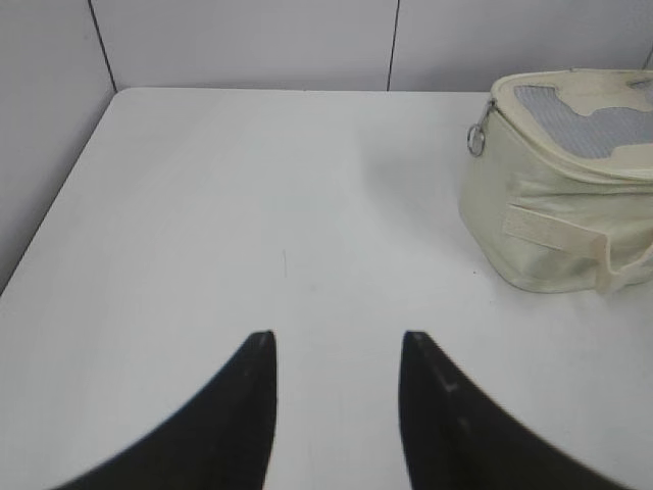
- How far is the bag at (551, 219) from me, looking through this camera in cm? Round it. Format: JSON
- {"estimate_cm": 41}
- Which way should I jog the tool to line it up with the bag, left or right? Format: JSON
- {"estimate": "right"}
